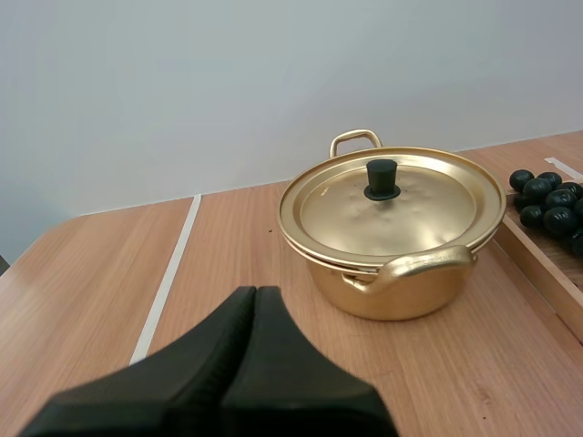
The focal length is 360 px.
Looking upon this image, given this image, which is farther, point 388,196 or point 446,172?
point 446,172

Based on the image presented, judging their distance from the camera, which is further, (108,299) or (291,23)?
(291,23)

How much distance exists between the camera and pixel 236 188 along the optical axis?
499 mm

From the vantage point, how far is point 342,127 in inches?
18.09

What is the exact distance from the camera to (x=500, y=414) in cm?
20.1

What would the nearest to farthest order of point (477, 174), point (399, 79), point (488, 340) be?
point (488, 340)
point (477, 174)
point (399, 79)

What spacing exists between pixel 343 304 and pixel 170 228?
0.860ft

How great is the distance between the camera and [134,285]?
0.355 m

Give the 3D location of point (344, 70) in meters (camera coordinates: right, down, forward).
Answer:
(0.056, -0.175, 0.421)

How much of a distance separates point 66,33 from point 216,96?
6.67 inches

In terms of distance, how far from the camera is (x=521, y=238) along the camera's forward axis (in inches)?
11.11

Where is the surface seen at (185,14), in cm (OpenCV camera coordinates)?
(-12.2, -22.1, 38.0)

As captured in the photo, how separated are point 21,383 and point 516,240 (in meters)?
0.409

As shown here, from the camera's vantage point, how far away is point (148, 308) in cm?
32.4

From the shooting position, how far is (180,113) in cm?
43.9

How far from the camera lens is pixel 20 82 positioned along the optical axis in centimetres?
40.9

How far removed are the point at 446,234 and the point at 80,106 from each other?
17.22 inches

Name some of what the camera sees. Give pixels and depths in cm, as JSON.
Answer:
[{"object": "pot", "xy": [401, 245], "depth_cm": 23.1}]
